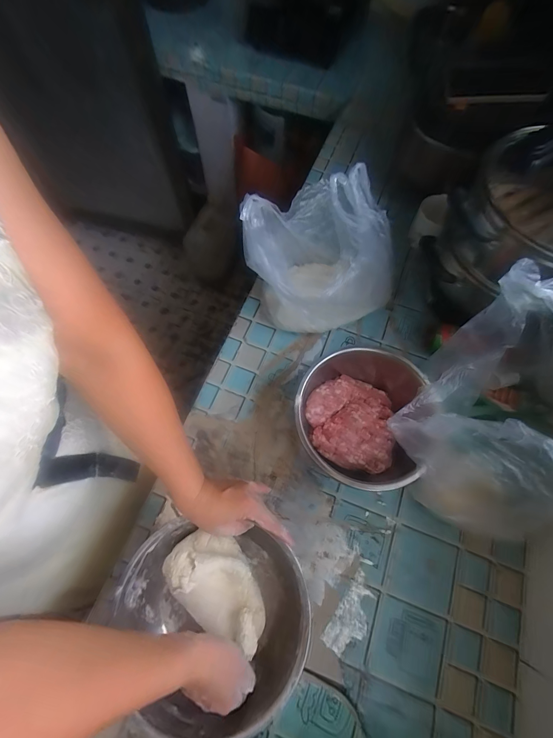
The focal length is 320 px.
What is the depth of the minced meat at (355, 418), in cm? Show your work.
Opposite edges: (348, 375), (348, 470)
Physical span ≈ 15.7 cm
Apparent span = 470 - 375 = 95 px
Depth = focal length * physical span / apparent span = 320 * 15.7 / 95 = 52.9 cm
